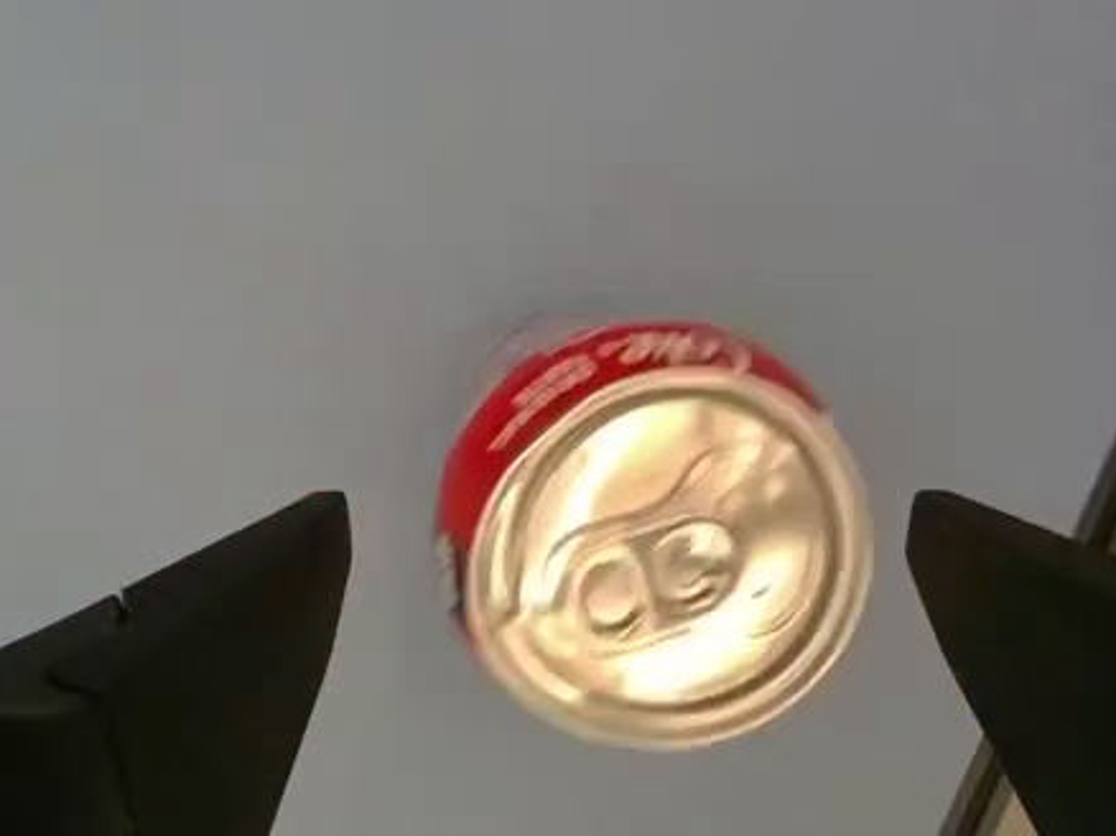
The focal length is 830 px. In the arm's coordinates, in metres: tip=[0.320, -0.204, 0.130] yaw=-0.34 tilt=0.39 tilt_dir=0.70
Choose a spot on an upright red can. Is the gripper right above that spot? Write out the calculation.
Upright red can: at (653, 531)
Going straight down, the gripper lands at: (632, 527)
Error right in the image: about 0.002 m
Error up in the image: about 0.001 m
Image right, in the arm's axes = (cos(yaw), sin(yaw)) = (cos(-0.34), sin(-0.34)) = (0.943, -0.333)
Image up, in the arm's axes = (-sin(yaw), cos(yaw)) = (0.333, 0.943)
Move = error right * image right + error up * image up = 0.002 * (0.943, -0.333) + 0.001 * (0.333, 0.943) = (0.002, 0.000) m
Goal = tip + move = (0.320, -0.204) + (0.002, 0.000) = (0.322, -0.204) m
Distance to move = sqrt(0.002^2 + 0.000^2) = 0.002 m
Lined up (within 0.02 m)? 0.002 < 0.02, so yes
